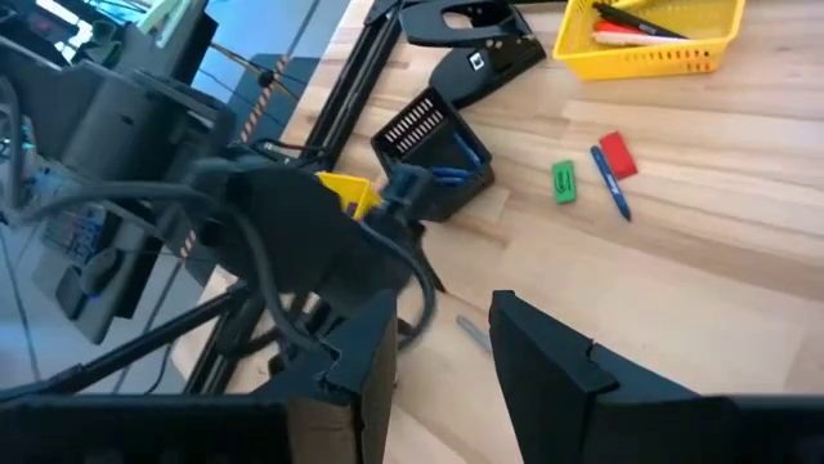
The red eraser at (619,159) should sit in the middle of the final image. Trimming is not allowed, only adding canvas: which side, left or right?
Right.
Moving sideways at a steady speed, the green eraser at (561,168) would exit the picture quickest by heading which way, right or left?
Right.
